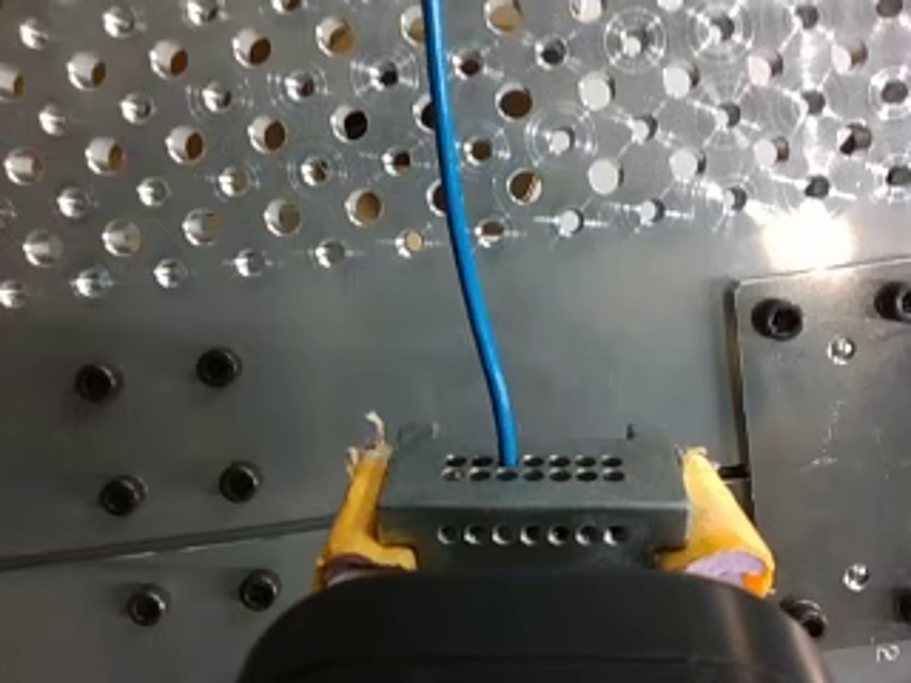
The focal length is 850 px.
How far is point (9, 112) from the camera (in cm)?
20.7
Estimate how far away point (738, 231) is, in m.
0.21
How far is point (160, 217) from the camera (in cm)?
21.1
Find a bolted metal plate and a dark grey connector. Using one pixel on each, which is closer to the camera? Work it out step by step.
Bolted metal plate: at (835, 428), depth ~ 21.7 cm
Dark grey connector: at (533, 473), depth ~ 11.7 cm
Comparison: 11.7 < 21.7
Closer to the camera: dark grey connector
